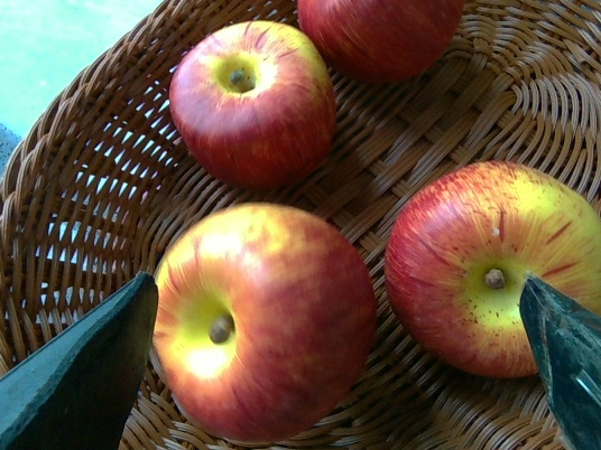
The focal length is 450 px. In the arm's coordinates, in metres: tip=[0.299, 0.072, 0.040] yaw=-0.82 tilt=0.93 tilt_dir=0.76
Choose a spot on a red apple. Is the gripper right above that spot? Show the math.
Red apple: at (492, 223)
Where the gripper would land: (326, 304)
Offset right in the image ≈ 0.053 m
Offset up in the image ≈ 0.026 m
Image right, in the arm's axes = (cos(yaw), sin(yaw)) = (cos(-0.82), sin(-0.82)) = (0.682, -0.731)
Image up, in the arm's axes = (-sin(yaw), cos(yaw)) = (0.731, 0.682)
Move = offset right · image right + offset up · image up = 0.053 · (0.682, -0.731) + 0.026 · (0.731, 0.682) = (0.055, -0.021) m
Target = tip + move = (0.299, 0.072) + (0.055, -0.021) = (0.354, 0.051) m
Distance to move = √(0.055² + (-0.021)²) = 0.059 m
Lined up (within 0.02 m)? 0.059 ≥ 0.02, so no
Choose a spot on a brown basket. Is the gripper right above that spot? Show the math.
Brown basket: at (539, 83)
Where the gripper would land: (326, 304)
Offset right in the image ≈ 0.120 m
Offset up in the image ≈ 0.129 m
Image right, in the arm's axes = (cos(yaw), sin(yaw)) = (cos(-0.82), sin(-0.82)) = (0.682, -0.731)
Image up, in the arm's axes = (-sin(yaw), cos(yaw)) = (0.731, 0.682)
Move = offset right · image right + offset up · image up = 0.120 · (0.682, -0.731) + 0.129 · (0.731, 0.682) = (0.176, 0.000) m
Target = tip + move = (0.299, 0.072) + (0.176, 0.000) = (0.475, 0.072) m
Distance to move = √(0.176² + 0.000²) = 0.176 m
Lined up (within 0.02 m)? 0.176 ≥ 0.02, so no
